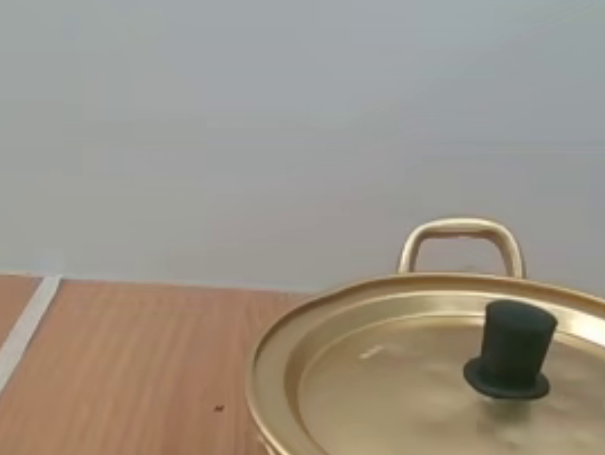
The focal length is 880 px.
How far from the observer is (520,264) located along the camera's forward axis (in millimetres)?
364

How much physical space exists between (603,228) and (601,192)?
2.1cm

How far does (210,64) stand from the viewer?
1.464 feet

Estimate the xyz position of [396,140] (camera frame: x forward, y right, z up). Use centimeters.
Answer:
(45.5, 4.9, 4.3)

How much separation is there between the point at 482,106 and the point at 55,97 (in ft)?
0.699

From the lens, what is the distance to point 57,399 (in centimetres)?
38.8

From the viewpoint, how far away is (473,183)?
0.462 meters

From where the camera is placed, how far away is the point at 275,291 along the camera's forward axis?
0.492 metres

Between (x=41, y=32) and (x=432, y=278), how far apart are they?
0.758 feet

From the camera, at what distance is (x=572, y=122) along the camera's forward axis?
44.6cm

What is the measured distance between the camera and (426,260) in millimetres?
480

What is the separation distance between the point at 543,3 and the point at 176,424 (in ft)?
0.850

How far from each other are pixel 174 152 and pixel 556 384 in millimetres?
256

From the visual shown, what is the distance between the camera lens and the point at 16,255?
1.619ft

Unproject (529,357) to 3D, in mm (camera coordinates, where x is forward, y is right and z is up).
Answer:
(261, 69, -39)

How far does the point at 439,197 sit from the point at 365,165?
0.043 metres

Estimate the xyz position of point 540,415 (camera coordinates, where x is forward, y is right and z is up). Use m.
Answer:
(0.256, 0.072, -0.057)

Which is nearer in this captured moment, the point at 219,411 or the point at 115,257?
the point at 219,411

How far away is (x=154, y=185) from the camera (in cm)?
47.3

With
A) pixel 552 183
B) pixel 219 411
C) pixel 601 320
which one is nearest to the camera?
pixel 601 320

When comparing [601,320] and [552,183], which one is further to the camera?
[552,183]

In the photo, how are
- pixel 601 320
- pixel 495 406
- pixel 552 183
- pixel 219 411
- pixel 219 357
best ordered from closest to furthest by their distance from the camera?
pixel 495 406 → pixel 601 320 → pixel 219 411 → pixel 219 357 → pixel 552 183
